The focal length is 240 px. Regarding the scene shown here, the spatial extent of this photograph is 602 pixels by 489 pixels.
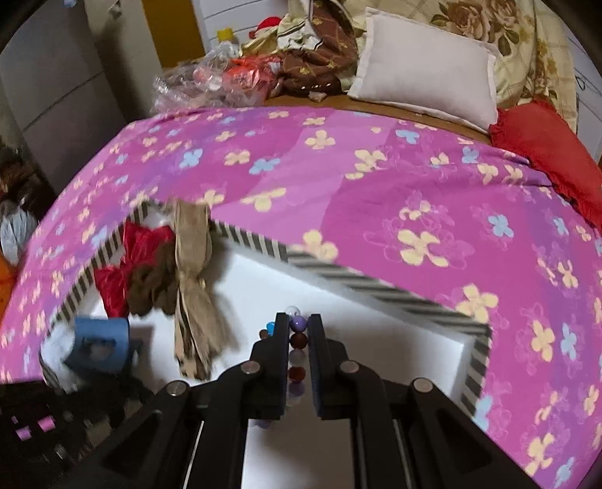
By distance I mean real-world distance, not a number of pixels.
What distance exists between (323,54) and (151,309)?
0.676m

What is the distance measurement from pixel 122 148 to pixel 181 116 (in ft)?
0.606

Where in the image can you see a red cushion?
[555, 160]

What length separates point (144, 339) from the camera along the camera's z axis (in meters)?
0.158

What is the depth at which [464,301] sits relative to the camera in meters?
0.153

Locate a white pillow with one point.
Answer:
[426,63]

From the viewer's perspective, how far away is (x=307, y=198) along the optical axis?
0.728 ft

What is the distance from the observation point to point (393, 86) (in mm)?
470

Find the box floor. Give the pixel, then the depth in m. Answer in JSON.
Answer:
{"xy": [403, 344], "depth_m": 0.139}

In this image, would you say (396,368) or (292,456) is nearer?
(292,456)

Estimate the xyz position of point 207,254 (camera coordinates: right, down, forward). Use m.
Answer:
(-0.068, 0.007, 0.165)

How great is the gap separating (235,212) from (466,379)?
234mm

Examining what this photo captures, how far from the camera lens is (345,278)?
0.485ft

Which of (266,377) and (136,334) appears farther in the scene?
(136,334)

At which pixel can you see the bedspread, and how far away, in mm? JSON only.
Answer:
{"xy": [344, 187], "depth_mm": 225}

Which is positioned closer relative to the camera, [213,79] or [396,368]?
[396,368]

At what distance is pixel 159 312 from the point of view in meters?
0.172

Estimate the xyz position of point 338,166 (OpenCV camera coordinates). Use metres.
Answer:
(0.044, -0.092, 0.268)

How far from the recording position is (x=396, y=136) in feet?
1.006

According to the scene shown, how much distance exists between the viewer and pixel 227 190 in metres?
0.270

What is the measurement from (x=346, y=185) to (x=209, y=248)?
0.463ft
